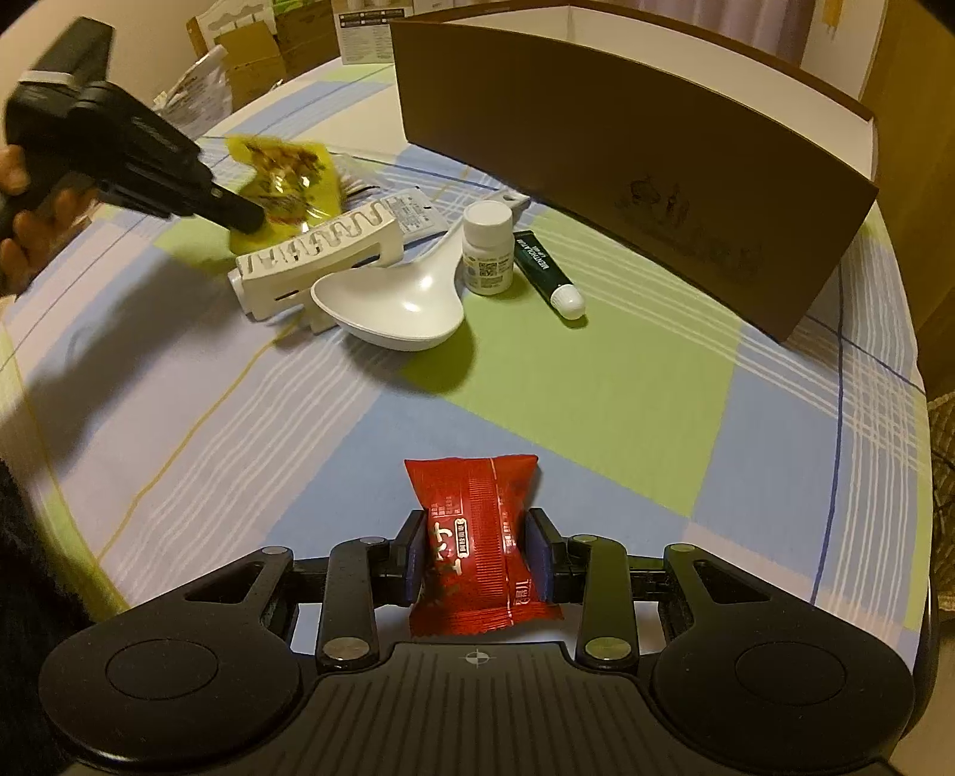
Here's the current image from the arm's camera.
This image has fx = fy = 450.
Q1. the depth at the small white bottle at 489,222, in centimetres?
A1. 19.3 centimetres

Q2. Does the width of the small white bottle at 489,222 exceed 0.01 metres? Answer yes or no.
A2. Yes

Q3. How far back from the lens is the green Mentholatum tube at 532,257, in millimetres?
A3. 227 millimetres

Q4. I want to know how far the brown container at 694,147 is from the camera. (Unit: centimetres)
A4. 16.7 centimetres

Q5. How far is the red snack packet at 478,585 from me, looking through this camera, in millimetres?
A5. 119 millimetres

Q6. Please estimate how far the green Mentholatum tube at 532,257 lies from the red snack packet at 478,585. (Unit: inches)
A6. 6.8 inches

